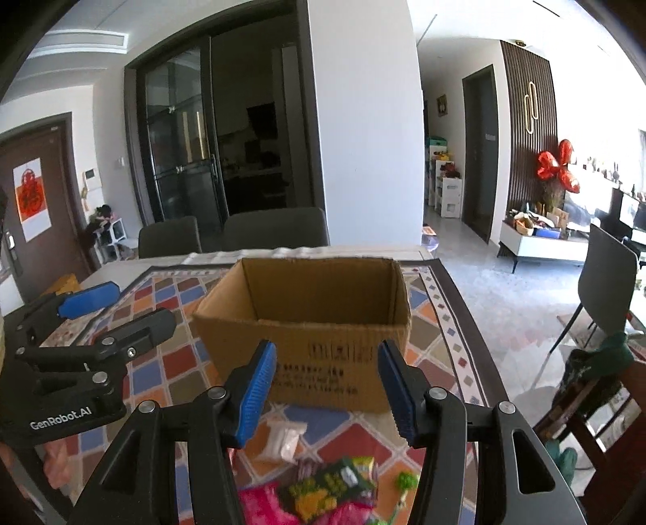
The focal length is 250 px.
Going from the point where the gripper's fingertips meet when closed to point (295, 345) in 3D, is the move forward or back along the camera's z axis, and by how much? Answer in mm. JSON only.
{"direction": "forward", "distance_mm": 99}

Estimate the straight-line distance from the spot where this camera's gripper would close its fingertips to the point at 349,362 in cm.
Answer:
11.2

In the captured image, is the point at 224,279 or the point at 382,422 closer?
the point at 382,422

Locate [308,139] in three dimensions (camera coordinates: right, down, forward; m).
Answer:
(-0.101, -0.806, 1.289)

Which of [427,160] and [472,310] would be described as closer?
[472,310]

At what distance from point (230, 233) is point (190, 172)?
1173 mm

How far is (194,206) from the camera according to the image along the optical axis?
1.676 meters

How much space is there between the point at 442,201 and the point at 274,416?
3624 mm

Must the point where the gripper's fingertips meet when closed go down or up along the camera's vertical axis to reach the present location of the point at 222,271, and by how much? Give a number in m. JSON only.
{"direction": "up", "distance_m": 0.056}

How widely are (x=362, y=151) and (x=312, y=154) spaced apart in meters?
0.280

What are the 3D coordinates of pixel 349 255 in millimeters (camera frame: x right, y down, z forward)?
(64, -65, 698)

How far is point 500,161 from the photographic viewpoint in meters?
1.876

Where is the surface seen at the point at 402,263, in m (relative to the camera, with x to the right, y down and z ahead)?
(0.200, -0.039, 0.631)

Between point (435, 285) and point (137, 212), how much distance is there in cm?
221.4

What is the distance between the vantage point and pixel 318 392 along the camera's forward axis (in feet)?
0.879

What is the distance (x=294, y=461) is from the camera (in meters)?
0.231

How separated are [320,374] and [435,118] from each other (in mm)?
4730

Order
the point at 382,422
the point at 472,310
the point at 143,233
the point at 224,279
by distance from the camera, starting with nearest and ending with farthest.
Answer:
the point at 382,422 < the point at 224,279 < the point at 143,233 < the point at 472,310

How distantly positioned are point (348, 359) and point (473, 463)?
0.210 metres

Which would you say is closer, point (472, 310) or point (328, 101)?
point (328, 101)

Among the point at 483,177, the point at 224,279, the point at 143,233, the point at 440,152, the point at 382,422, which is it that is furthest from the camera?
the point at 440,152

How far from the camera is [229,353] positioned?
10.13 inches

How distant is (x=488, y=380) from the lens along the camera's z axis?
29.0 centimetres

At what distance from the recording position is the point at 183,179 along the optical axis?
1569mm

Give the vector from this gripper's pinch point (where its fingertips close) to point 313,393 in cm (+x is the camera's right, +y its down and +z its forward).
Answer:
(-1.5, 9.8, 14.1)

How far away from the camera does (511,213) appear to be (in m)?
1.824

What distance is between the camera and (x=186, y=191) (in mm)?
1620
